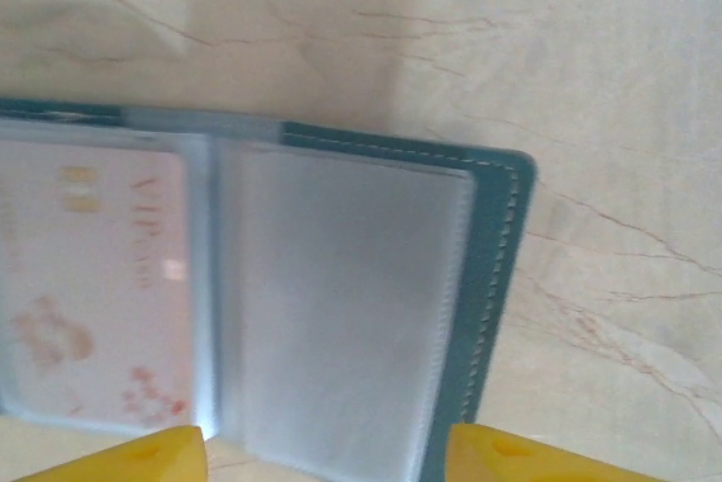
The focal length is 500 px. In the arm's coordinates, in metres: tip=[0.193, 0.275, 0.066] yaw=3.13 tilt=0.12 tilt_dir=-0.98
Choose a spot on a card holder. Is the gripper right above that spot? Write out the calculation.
Card holder: pixel (285, 287)
Going straight down, the gripper lands at: (333, 353)
Offset right in the picture ~ -0.012 m
Offset up in the picture ~ 0.017 m
Picture right, in the arm's axes = (cos(yaw), sin(yaw)) = (cos(3.13), sin(3.13)) = (-1.000, 0.012)
Picture up, in the arm's axes = (-sin(yaw), cos(yaw)) = (-0.012, -1.000)
Move = offset right * picture right + offset up * picture up = -0.012 * (-1.000, 0.012) + 0.017 * (-0.012, -1.000) = (0.012, -0.017) m
Goal = tip + move = (0.193, 0.275) + (0.012, -0.017) = (0.205, 0.258) m
Length of the move = sqrt(0.012**2 + (-0.017)**2) = 0.021 m
Lined up (within 0.02 m)? 0.021 >= 0.02, so no
